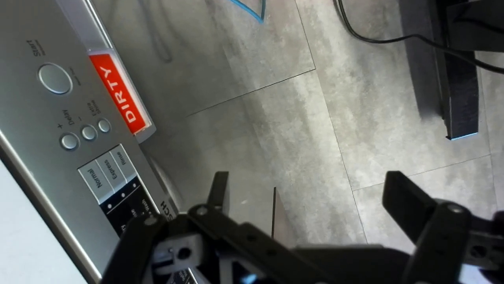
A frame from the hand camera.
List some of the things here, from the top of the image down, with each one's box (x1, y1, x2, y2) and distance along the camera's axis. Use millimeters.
1. black cable: [333, 0, 504, 75], 674 mm
2. black metal stand: [428, 0, 504, 140], 634 mm
3. silver dishwasher: [0, 0, 210, 283], 209 mm

